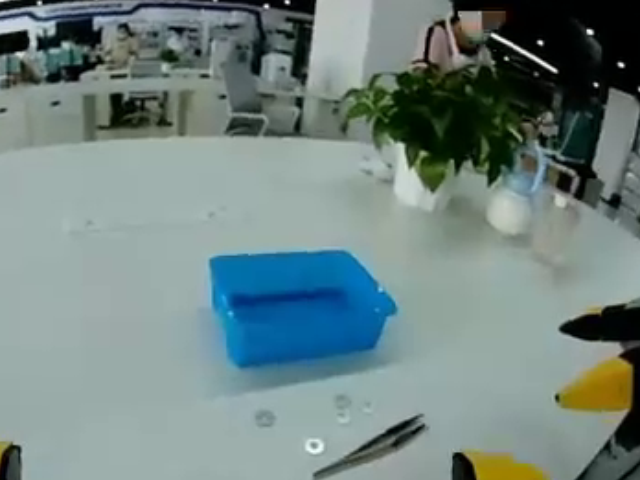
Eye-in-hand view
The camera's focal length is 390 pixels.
> Work out which of pixel (x=528, y=403) and the potted plant at (x=440, y=125) is closer to the camera.
In the comparison between pixel (x=528, y=403) and the potted plant at (x=440, y=125), the closer to the camera is pixel (x=528, y=403).
> Please estimate how far the metal tweezers at (x=370, y=445) lies from the potted plant at (x=440, y=125).
Between the metal tweezers at (x=370, y=445) and the potted plant at (x=440, y=125), the distance is 54.3 centimeters.
> What's the distance to the blue container at (x=297, y=304) from the camera position?
Measured from the camera, the blue container at (x=297, y=304) is 44.2 centimeters away.
> Estimate the real-world distance between pixel (x=528, y=403) and the blue container at (x=297, y=304).
As the crow flies, pixel (x=528, y=403) to the blue container at (x=297, y=304) is 29.6 centimeters.
